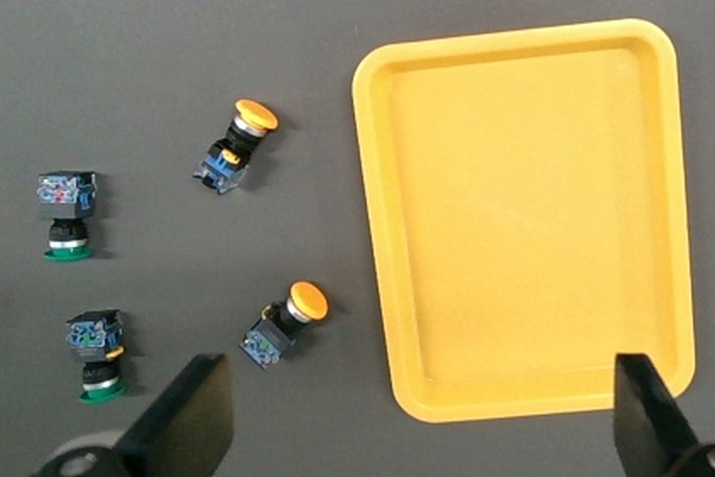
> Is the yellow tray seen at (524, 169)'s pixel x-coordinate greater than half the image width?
yes
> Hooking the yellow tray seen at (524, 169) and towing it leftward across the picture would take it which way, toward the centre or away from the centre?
toward the centre
